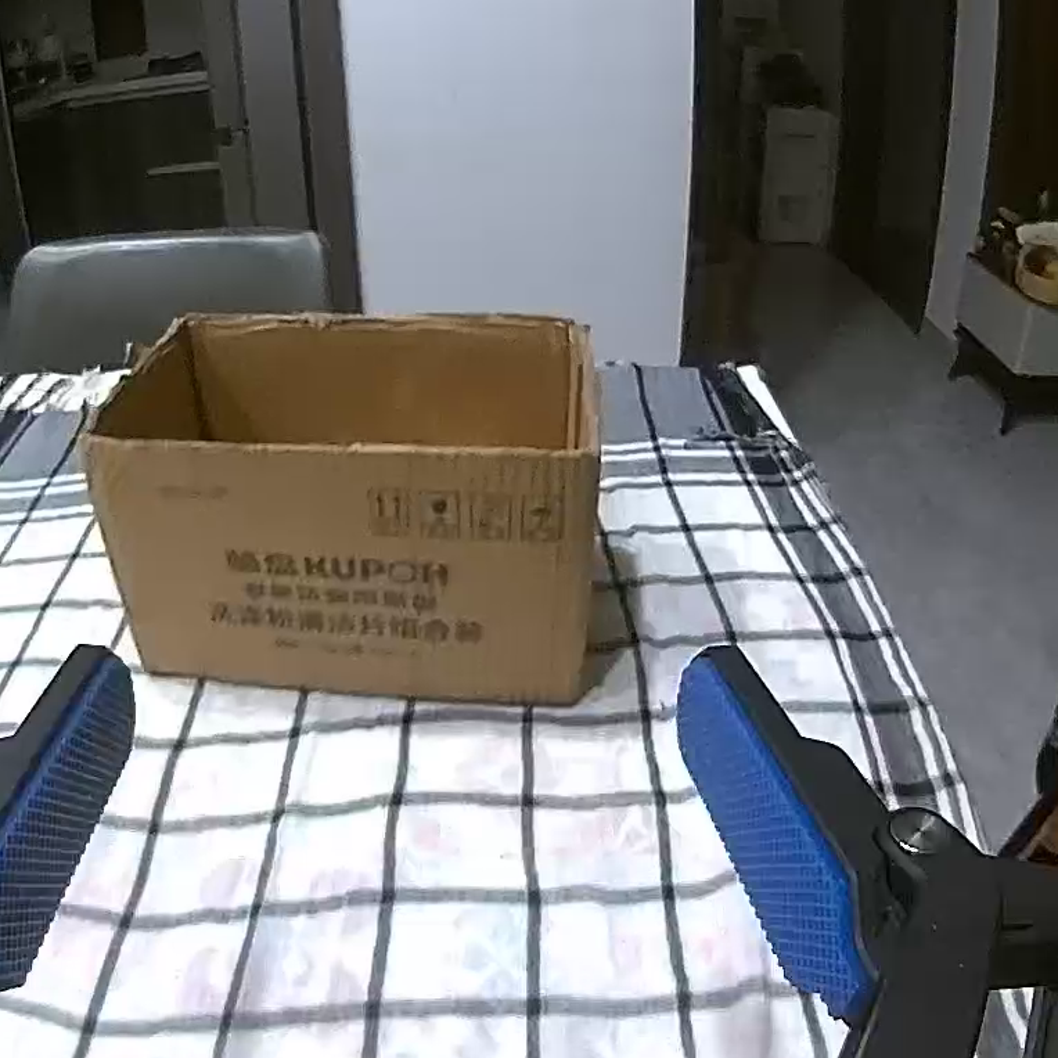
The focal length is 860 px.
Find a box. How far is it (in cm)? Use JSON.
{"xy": [359, 504], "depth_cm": 35.8}
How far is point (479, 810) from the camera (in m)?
0.357
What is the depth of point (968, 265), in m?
2.073
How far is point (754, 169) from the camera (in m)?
3.230
